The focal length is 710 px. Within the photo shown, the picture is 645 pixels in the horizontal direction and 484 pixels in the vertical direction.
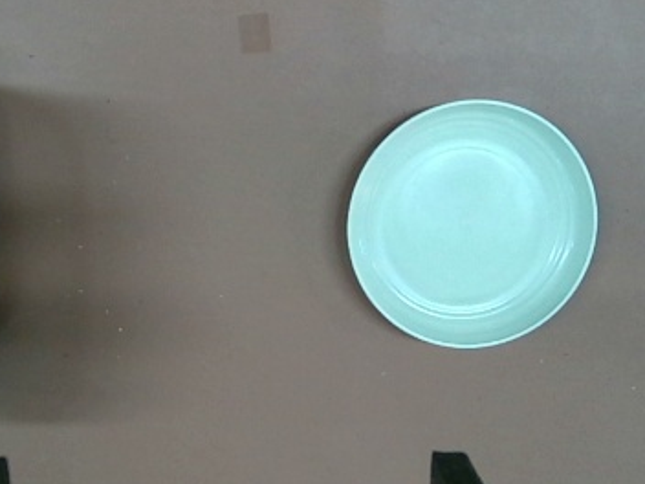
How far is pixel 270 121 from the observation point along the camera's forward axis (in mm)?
564

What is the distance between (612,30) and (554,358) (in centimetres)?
27.5

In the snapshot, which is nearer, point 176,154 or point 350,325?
point 176,154

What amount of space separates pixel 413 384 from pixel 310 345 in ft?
0.308

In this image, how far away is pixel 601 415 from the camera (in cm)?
63.7

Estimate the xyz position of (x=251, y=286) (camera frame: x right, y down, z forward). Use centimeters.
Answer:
(-5.9, 3.7, 58.8)

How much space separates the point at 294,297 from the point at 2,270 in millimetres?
241

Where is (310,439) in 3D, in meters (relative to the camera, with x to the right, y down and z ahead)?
(-0.011, 0.168, 0.618)

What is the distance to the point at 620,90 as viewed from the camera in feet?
1.922

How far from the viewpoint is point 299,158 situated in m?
0.572

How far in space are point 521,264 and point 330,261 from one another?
156mm

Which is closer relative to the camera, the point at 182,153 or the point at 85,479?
the point at 182,153

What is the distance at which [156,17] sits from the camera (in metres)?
0.541

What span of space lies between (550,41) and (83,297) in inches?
17.02

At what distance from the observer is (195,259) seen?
1.901ft

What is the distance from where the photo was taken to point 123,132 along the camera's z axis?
0.555 m

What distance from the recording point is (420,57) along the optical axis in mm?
566

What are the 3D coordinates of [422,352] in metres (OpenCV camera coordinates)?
(0.083, 0.093, 0.612)

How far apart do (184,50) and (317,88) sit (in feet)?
0.362

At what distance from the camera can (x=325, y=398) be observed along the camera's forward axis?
0.612 m
